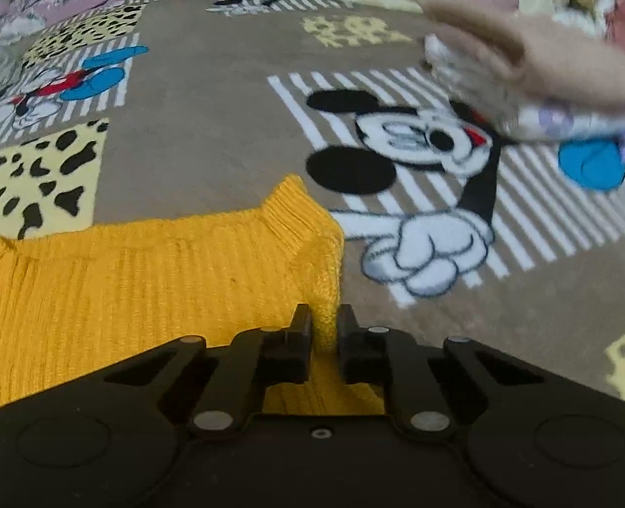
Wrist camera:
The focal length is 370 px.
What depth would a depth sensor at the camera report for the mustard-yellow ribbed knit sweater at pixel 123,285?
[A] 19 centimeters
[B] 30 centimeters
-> A
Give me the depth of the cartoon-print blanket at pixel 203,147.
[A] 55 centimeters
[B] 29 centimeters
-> B
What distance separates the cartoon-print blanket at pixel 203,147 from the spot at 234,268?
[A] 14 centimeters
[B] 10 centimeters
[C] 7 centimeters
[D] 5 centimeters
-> A
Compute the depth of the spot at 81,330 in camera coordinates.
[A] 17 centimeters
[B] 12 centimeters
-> A
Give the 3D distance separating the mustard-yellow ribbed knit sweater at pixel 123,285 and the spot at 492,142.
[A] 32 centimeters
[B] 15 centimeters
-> A
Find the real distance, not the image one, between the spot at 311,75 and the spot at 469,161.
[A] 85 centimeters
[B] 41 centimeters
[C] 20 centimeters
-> C
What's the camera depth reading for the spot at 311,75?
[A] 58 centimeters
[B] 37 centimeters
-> B
